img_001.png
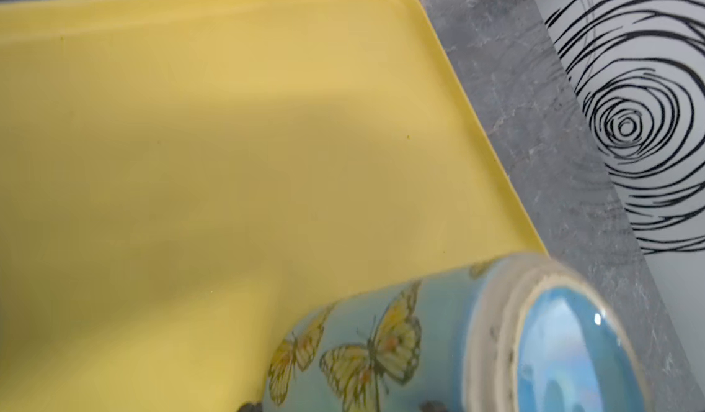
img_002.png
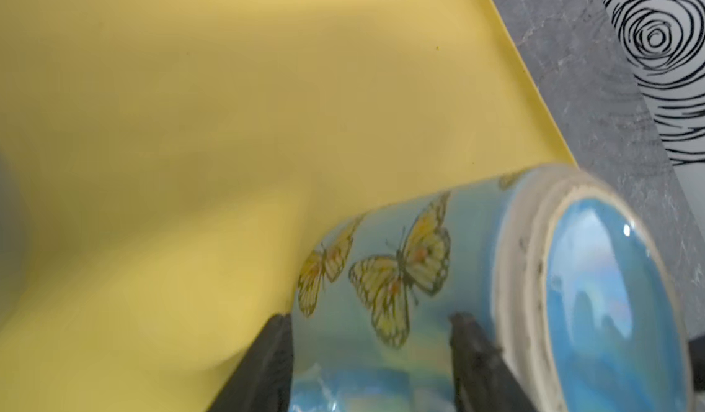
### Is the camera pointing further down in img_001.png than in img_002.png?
no

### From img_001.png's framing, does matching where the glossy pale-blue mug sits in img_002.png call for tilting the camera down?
yes

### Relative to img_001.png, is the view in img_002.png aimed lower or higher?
lower

